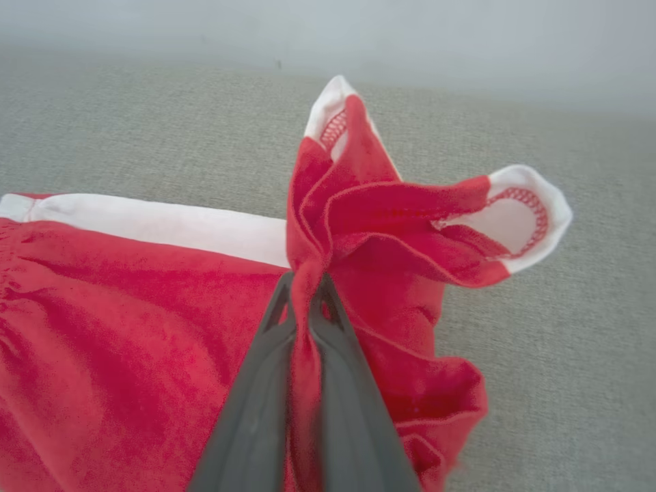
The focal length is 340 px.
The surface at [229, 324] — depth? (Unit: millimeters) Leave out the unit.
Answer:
149
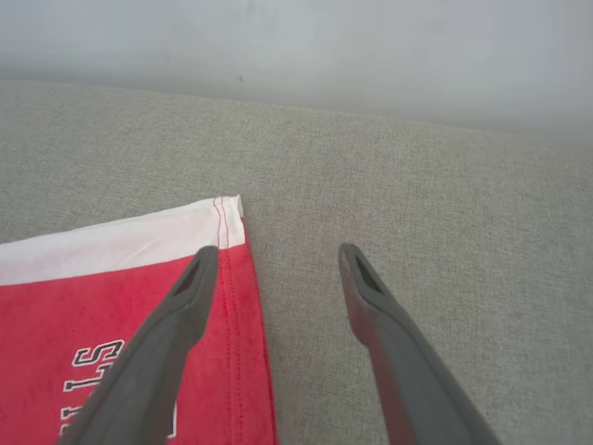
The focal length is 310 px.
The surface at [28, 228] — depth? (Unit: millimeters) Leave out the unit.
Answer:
206
